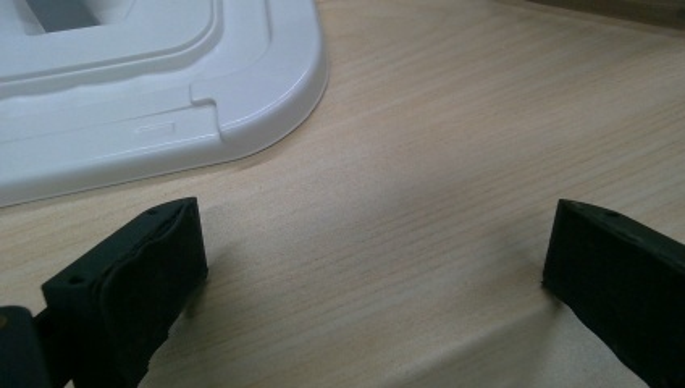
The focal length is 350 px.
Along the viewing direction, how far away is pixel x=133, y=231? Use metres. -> 0.068
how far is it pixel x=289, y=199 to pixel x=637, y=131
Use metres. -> 0.120
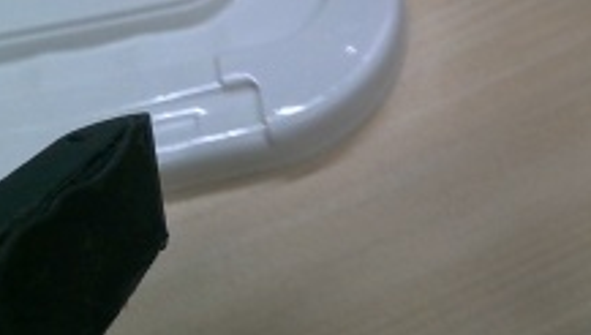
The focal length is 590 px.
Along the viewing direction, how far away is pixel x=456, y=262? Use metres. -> 0.124
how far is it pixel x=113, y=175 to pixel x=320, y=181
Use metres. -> 0.063
